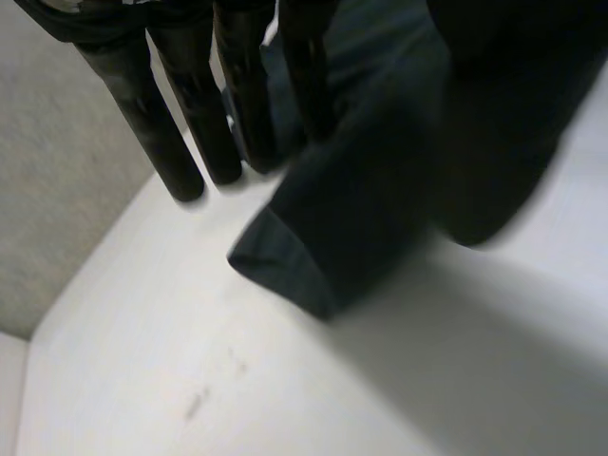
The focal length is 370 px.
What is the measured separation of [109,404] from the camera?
0.358 metres

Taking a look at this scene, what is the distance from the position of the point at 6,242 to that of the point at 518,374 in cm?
79.7

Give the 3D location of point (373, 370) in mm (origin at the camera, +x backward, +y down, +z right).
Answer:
(-203, 76, 38)

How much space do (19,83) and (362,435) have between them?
74.1 centimetres

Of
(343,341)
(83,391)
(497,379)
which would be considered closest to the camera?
(497,379)

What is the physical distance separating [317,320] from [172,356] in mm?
163

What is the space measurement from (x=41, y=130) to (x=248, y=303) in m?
0.578

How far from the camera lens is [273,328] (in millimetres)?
271

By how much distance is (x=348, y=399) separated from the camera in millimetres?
203

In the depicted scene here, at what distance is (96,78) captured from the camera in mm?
664

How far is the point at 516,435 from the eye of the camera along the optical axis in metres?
0.152

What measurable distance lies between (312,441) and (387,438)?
0.147 ft

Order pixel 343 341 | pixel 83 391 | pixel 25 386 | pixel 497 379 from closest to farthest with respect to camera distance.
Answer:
pixel 497 379, pixel 343 341, pixel 83 391, pixel 25 386

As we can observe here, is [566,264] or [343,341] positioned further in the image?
[343,341]

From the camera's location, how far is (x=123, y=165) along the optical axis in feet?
2.374

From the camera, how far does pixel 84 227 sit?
2.345ft

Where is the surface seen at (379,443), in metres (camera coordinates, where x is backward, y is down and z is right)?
(-0.181, 0.104, 0.037)

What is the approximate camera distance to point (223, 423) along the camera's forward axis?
249mm

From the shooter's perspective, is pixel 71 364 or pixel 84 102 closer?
pixel 71 364

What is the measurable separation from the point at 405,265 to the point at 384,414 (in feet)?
0.279

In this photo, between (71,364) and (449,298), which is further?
(71,364)

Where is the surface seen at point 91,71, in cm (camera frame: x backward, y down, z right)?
(-65.7, -28.4, -37.9)

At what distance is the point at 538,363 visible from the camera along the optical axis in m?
0.161
